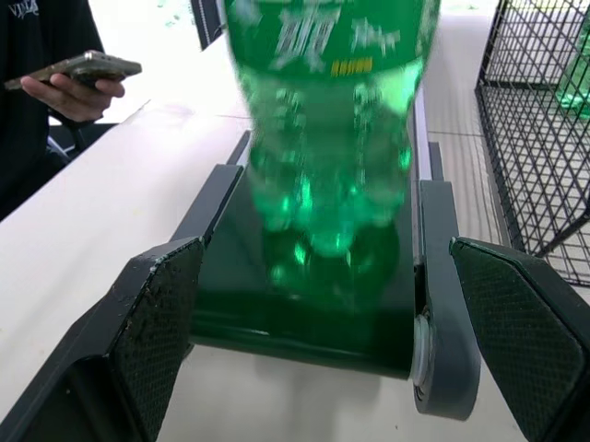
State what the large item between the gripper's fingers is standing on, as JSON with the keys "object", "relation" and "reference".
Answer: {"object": "green bottle", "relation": "on", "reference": "dark green belt"}
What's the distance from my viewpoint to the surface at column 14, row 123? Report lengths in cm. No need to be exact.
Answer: approximately 60 cm
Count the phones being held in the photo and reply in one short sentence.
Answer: There is one phone being held.
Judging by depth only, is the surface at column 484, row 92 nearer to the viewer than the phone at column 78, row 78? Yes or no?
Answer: yes
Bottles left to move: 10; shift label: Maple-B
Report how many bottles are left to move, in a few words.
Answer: 10 bottles left
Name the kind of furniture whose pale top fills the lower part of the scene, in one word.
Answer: Table
